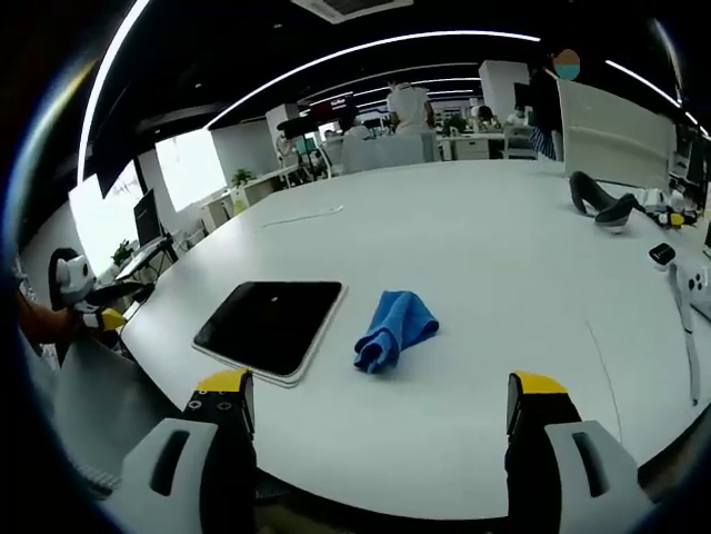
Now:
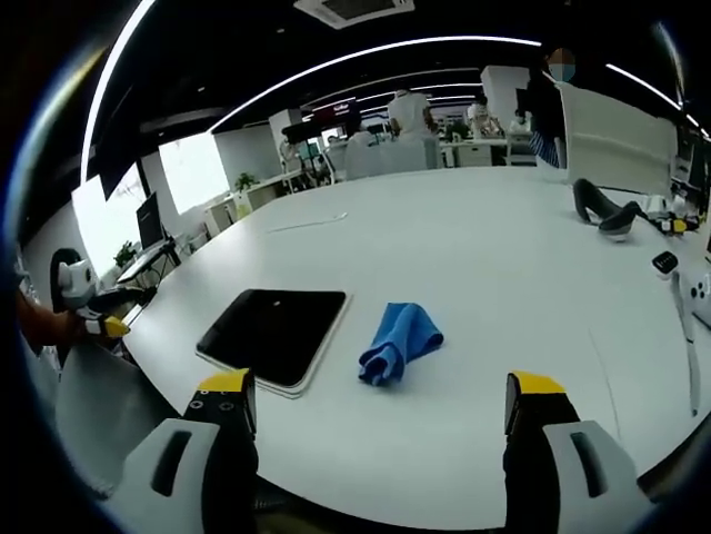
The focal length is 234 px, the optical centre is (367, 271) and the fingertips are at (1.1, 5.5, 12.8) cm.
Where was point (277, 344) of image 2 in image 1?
[273, 335]
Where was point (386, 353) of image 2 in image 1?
[380, 338]
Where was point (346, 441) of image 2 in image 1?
[341, 429]
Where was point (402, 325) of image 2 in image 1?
[398, 312]
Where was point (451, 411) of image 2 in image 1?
[448, 398]
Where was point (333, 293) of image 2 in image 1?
[330, 283]
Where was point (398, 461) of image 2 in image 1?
[394, 449]
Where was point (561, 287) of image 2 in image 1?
[557, 278]
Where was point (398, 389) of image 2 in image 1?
[393, 376]
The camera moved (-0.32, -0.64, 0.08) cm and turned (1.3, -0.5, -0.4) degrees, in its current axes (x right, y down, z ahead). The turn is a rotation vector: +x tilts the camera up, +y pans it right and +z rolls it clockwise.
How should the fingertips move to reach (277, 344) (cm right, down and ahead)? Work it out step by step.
Same point in image 1: (273, 335)
Lens distortion: small
Without the rotation = (273, 335) rotated by (-1.3, 0.5, 0.4) degrees = (274, 340)
Shift in y = 340 − 344 = -4 px, too small to triangulate
Depth by eye ≈ 25.9 cm
Right of the camera ≈ -10.9 cm
Down from the camera ≈ 8.8 cm
Offset = (right, down, depth) − fingertips = (-10.9, 8.8, 25.9) − (1.1, 5.5, 12.8) = (-12.0, 3.3, 13.1) cm
Is that point where the fingertips would close? no
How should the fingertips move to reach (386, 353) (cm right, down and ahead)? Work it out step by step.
Same point in image 1: (380, 338)
Lens distortion: small
Without the rotation = (380, 338) rotated by (-1.3, 0.5, 0.4) degrees = (382, 344)
Shift in y = 344 − 353 = -9 px, too small to triangulate
Depth by eye ≈ 18.1 cm
Right of the camera ≈ 1.5 cm
Down from the camera ≈ 6.6 cm
Offset = (right, down, depth) − fingertips = (1.5, 6.6, 18.1) − (1.1, 5.5, 12.8) = (0.4, 1.1, 5.3) cm
Is that point where the fingertips would close? no
